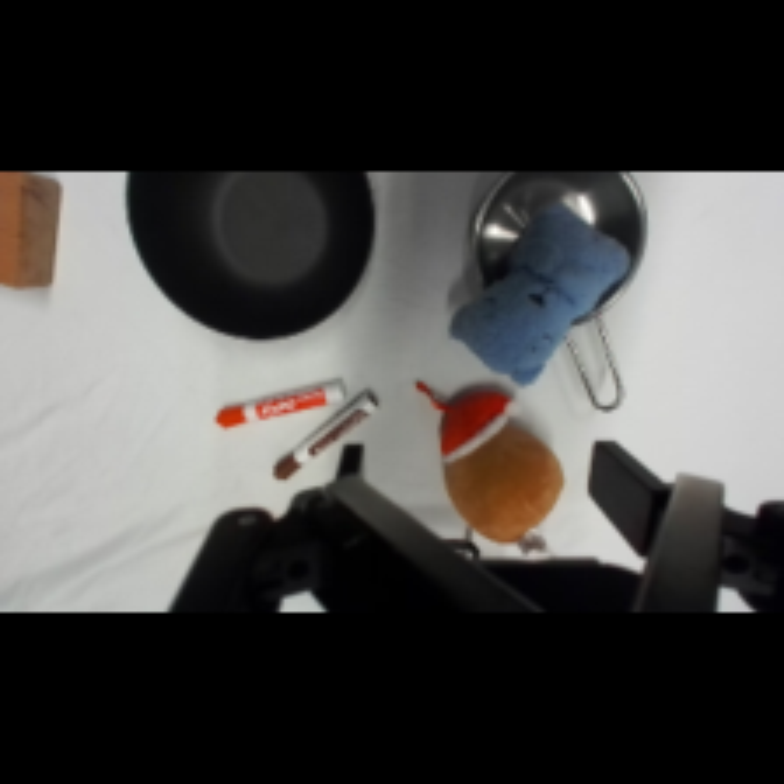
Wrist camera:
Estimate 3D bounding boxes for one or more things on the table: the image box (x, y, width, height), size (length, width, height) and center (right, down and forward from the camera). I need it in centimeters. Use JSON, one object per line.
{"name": "orange plush toy", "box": [416, 385, 148, 157], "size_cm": [13.5, 9.6, 8.0], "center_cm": [9.2, 5.6, 38.0]}

